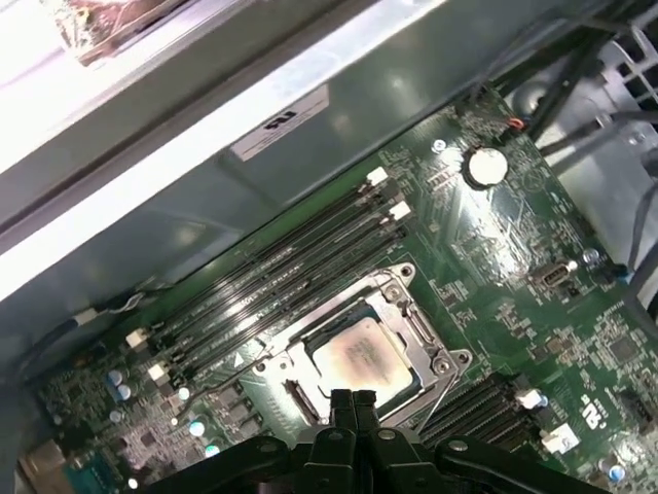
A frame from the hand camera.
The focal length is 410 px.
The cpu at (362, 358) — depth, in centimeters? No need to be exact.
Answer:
Depth: 21 cm.
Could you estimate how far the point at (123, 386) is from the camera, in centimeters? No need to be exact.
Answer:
Around 21 cm.
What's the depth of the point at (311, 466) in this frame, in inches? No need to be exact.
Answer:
Close to 4 in.
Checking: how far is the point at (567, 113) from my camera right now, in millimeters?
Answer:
Close to 236 mm.
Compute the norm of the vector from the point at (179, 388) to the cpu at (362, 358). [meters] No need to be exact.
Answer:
0.10 m
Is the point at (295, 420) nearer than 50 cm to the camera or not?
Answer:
Yes.
